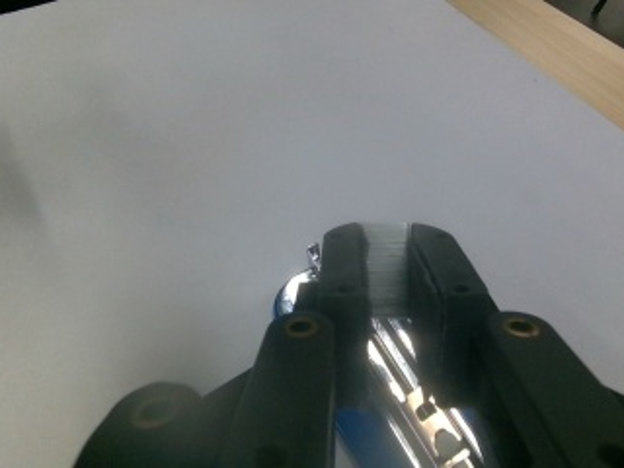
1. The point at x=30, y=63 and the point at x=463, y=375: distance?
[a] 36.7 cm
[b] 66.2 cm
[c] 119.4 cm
a
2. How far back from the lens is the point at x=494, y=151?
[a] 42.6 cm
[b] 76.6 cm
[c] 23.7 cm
c
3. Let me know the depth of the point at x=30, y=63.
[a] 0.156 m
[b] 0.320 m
b
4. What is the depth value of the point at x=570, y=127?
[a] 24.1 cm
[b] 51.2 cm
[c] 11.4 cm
a
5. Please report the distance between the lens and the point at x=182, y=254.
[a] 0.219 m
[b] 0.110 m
a
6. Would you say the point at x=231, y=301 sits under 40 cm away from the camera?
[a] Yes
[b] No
a
